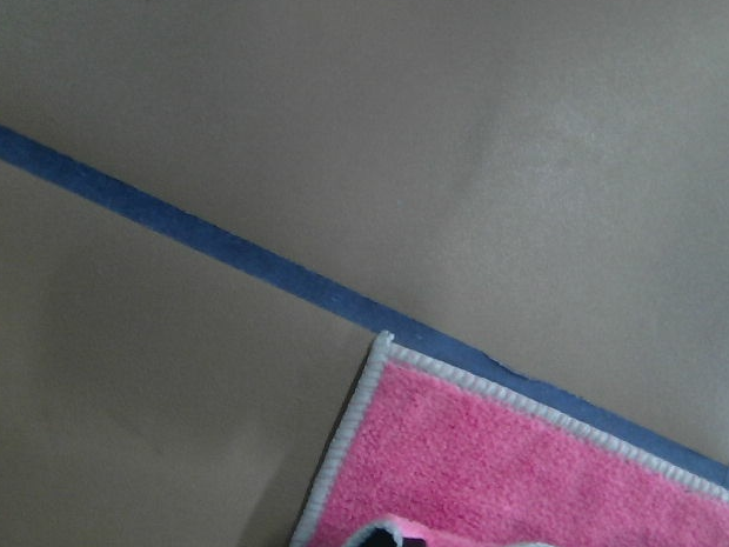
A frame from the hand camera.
How far does the camera sit from the surface at 620,497? Give it in centimetres. Just the number. -> 20.3
From the camera's point of view, is the surface at 682,406 or the surface at 238,538 farther away? -> surface at 682,406
Could you estimate how far the surface at 285,72 is from the camera? Give it in centimetres. Just the number. -> 19.7
Is the surface at 293,45 at less than 10 cm from the camera? -> no
Tell me how far into the scene the surface at 9,358 sits, measured from the camera. Give it in centimetres. Just the number. -> 17.3
If you stretched a string from the surface at 682,406 straight to the surface at 293,45, how long would it be? Give it in centimetres. Just the number. -> 20.2
Report the depth value at the surface at 138,44. Give it in centimetres. Just the number. -> 18.9
